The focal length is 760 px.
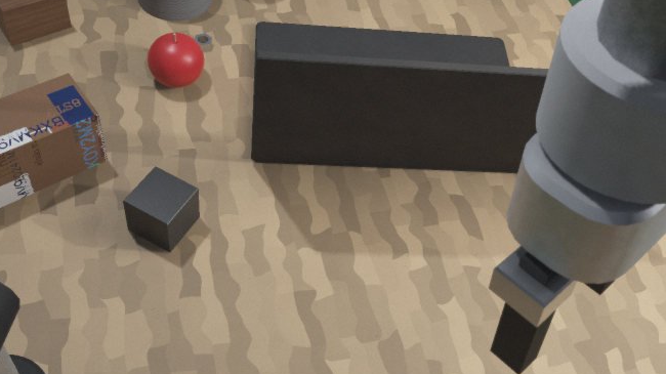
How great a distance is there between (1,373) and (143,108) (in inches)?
14.45

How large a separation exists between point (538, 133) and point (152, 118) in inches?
24.08

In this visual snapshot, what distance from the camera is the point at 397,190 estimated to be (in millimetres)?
804

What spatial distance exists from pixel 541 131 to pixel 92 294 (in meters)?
0.52

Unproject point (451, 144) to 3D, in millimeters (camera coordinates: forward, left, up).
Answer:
(769, -121, 43)

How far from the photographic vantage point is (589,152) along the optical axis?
0.25m

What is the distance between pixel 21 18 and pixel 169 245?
13.07 inches

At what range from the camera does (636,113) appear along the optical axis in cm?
23.3

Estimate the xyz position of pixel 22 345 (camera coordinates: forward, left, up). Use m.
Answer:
(0.658, 0.266, -0.136)

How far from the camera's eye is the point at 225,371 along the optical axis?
26.14 inches

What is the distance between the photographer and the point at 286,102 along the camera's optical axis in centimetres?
68.8

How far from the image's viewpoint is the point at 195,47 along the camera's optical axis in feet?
2.71

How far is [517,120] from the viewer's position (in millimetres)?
722

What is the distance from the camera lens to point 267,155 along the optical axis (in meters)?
0.79

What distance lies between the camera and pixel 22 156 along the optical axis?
70.4 centimetres

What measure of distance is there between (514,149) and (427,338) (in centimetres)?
22.0

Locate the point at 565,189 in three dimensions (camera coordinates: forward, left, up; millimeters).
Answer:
(267, -83, -1)
